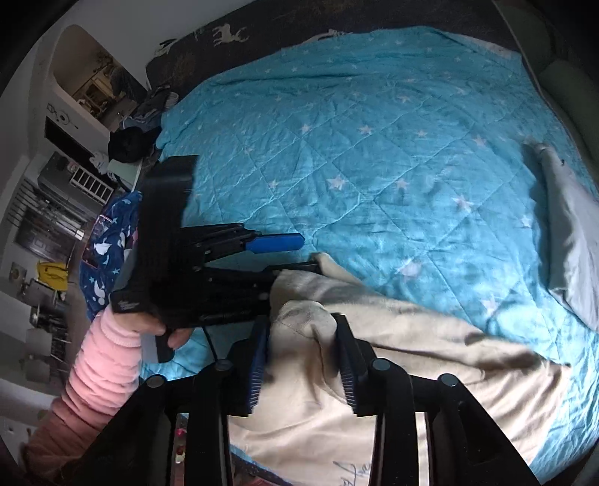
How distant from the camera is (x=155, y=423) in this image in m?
0.047

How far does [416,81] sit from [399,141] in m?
0.213

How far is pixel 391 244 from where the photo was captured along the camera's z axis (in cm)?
23.3

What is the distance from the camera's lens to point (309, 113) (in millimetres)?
359

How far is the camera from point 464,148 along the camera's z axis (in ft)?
0.775

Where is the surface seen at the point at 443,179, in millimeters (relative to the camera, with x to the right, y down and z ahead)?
(178, -105, 235)

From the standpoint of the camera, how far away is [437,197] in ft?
0.760

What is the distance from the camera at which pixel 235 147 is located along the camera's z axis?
40.3 cm

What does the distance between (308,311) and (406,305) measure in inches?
3.94

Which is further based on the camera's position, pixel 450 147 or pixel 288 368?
pixel 450 147

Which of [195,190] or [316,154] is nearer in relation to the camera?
[316,154]

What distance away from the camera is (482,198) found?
208 millimetres

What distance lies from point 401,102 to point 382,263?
29.1 cm

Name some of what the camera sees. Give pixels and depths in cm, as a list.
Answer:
- blue star quilt (374, 150): 28.6 cm

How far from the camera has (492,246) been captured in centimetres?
18.9

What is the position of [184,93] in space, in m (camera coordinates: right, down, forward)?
(-0.583, -0.858, 0.815)

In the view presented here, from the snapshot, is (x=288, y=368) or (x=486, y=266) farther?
(x=486, y=266)

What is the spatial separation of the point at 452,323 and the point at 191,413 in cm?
20.5
